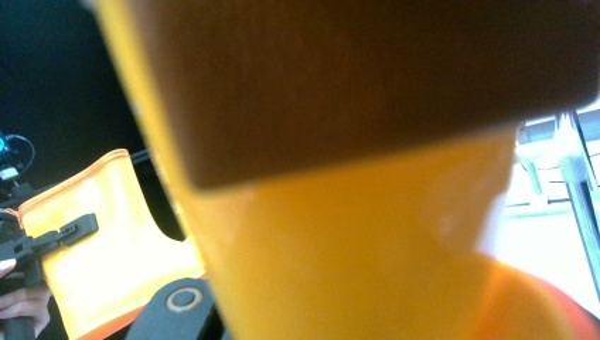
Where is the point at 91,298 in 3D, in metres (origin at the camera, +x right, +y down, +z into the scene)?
(-0.206, 0.127, 0.302)

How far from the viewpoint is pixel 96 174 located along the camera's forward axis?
36.8cm

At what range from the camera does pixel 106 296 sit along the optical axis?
0.989 feet

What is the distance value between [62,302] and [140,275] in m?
0.080

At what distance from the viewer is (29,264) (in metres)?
0.311

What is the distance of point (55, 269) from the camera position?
0.314 metres

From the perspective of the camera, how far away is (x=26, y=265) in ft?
1.022

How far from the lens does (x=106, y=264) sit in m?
0.314

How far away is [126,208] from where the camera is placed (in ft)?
1.103

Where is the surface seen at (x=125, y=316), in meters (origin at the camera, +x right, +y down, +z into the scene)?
(-0.168, 0.142, 0.295)

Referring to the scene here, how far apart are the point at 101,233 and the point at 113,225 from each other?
0.046 ft

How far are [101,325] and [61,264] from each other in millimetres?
82

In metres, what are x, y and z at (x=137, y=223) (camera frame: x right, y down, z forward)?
(-0.175, 0.058, 0.333)

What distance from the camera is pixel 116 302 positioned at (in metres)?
0.299

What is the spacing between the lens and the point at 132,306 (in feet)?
0.982

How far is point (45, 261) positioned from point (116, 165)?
12.4cm
